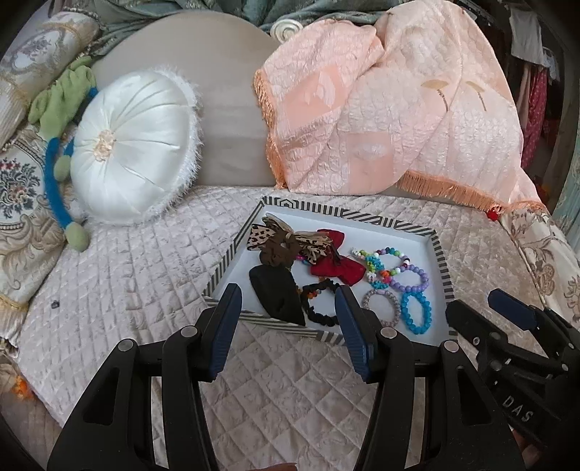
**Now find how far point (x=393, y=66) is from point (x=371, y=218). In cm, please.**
About 40.7 centimeters, straight-line.

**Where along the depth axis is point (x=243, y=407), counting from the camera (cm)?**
About 18.5 centimeters from the camera.

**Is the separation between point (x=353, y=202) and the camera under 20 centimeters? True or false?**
False.

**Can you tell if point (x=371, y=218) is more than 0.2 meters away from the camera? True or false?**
True.

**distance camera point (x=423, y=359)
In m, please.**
It's roughly 0.064 meters from the lens.

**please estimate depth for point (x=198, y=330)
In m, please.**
Somewhere near 0.077 meters.

